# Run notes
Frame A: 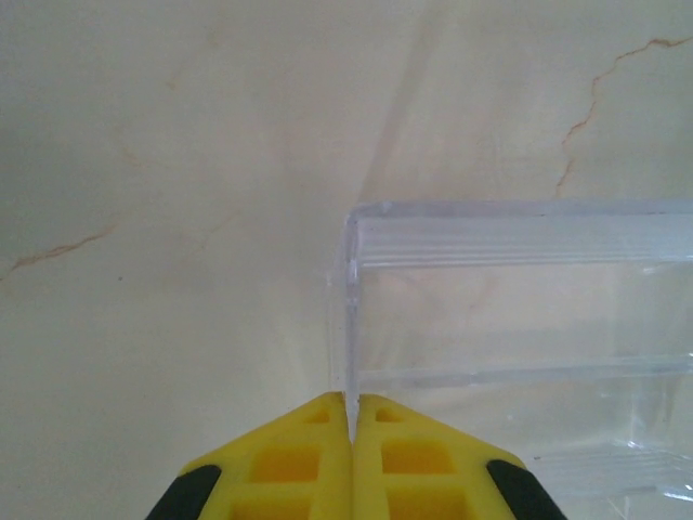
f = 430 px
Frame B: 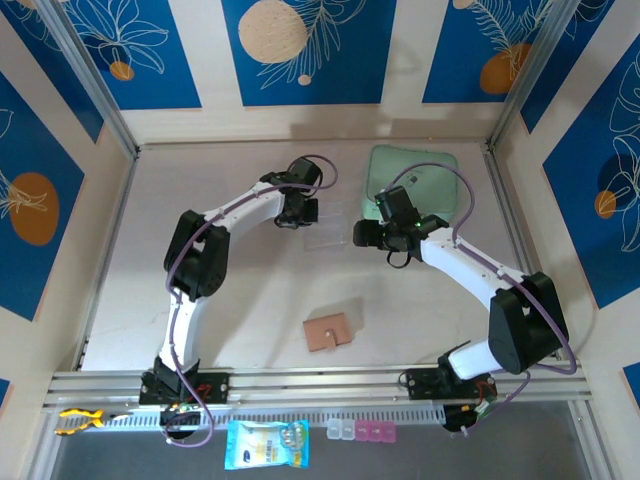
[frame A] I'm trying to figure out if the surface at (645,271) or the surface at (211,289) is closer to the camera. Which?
the surface at (211,289)
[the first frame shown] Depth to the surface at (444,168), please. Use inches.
approx. 5.3 in
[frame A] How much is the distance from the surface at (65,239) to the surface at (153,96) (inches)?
approx. 1.9 in
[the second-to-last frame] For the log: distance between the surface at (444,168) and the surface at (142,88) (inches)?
approx. 3.6 in
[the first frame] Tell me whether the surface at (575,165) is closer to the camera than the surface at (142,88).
no
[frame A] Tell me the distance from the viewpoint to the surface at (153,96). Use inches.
approx. 4.7 in
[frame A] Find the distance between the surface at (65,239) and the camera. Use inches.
approx. 4.8 in
